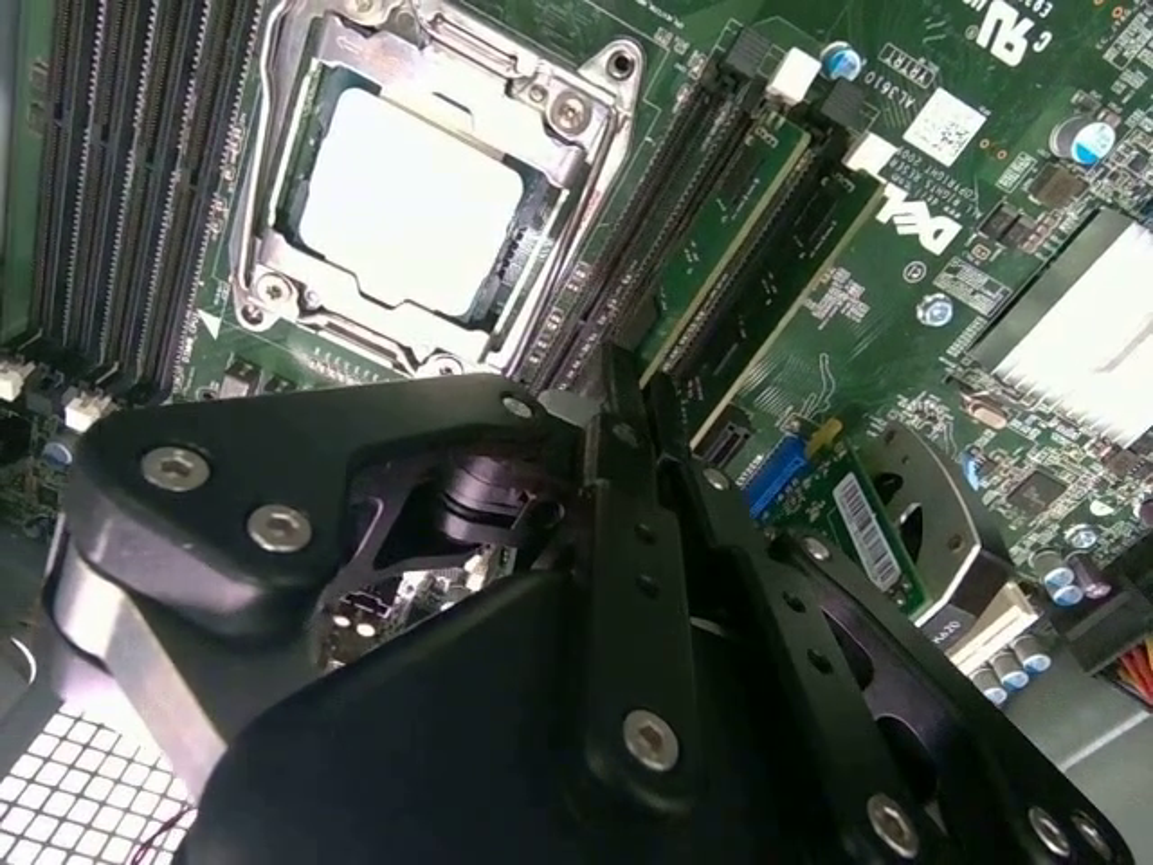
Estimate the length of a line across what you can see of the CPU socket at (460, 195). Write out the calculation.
Physical size ≈ 7.7 cm
Endpoints: (258, 154), (593, 223)
Size in the image = √((593 - 258)² + (223 - 154)²) = 342 px
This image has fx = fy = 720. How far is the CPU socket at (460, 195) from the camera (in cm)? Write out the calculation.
Distance = focal length · physical size / size in the image = 720 · 7.7 / 342 = 16.2 cm
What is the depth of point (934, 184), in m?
0.16
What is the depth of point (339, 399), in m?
0.09
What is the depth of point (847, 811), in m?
0.06
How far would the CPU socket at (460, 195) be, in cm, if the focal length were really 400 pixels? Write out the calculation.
Distance = focal length · physical size / size in the image = 400 · 7.7 / 342 = 9.0 cm
